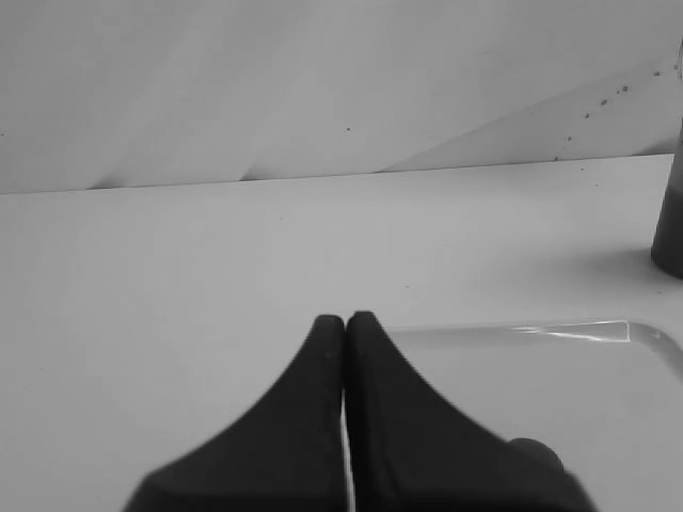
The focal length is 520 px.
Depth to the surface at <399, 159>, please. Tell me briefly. The depth of the surface at <399, 159> is 709 mm.
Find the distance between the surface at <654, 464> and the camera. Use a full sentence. The estimated depth of the surface at <654, 464> from the camera is 314 mm.
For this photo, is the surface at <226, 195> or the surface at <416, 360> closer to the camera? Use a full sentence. Depth-wise, of the surface at <226, 195> and the surface at <416, 360>, the nearer is the surface at <416, 360>.
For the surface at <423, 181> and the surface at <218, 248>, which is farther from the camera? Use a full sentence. Comparing how far the surface at <423, 181> and the surface at <218, 248> are from the camera, the farther is the surface at <423, 181>.
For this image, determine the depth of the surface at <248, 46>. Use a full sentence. The image puts the surface at <248, 46> at a depth of 630 mm.
